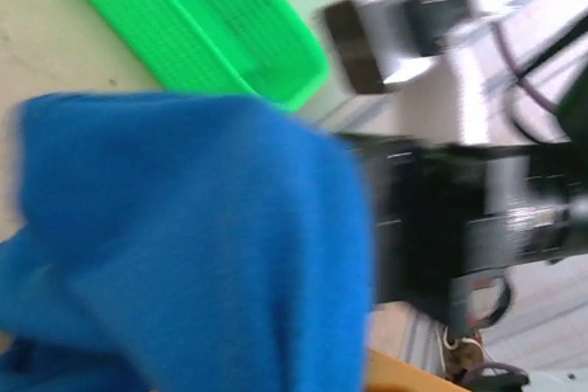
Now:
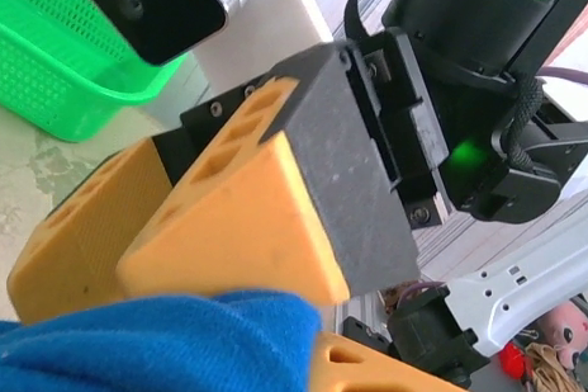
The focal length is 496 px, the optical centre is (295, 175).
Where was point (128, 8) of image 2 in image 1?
moved
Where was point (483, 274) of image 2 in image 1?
[570, 376]
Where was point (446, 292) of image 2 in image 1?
[525, 381]
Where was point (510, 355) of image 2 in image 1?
out of view
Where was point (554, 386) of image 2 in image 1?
out of view
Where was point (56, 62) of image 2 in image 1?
[222, 58]
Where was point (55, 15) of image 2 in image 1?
[217, 13]
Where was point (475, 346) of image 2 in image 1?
out of view
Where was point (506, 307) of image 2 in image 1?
out of view
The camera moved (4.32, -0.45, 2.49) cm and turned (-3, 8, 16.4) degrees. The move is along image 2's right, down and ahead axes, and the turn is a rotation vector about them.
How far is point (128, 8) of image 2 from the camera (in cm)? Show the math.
Match in image 1: it moved, so can't triangulate
Depth ≈ 15.6 cm
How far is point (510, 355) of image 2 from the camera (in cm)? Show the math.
Match in image 1: out of view, so can't triangulate
Depth ≈ 76.8 cm
